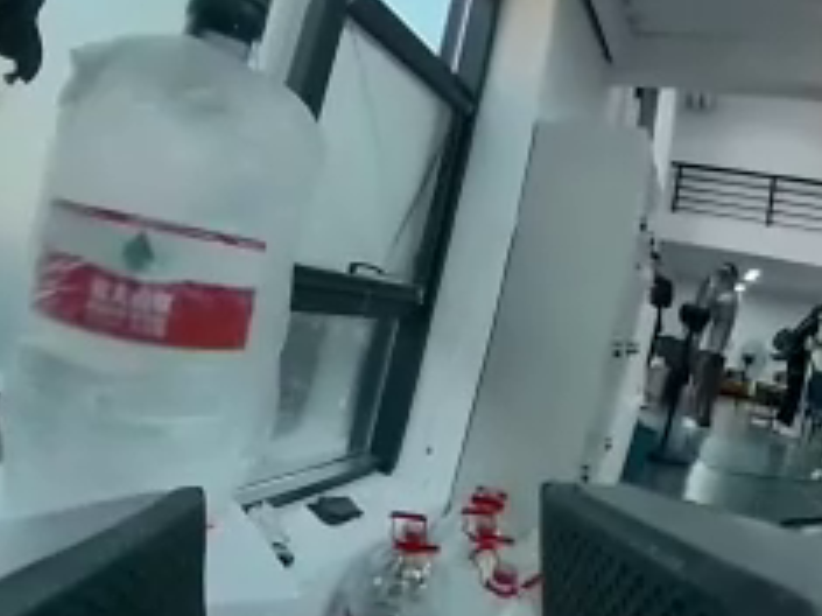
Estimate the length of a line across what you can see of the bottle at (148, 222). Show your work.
True size ≈ 22.4 cm
Edges: (39, 203), (290, 247)
Apparent size = √((290 − 39)² + (247 − 203)²) = 255 px
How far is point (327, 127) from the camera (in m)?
1.44
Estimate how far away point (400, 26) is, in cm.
160.0
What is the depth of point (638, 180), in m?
1.72
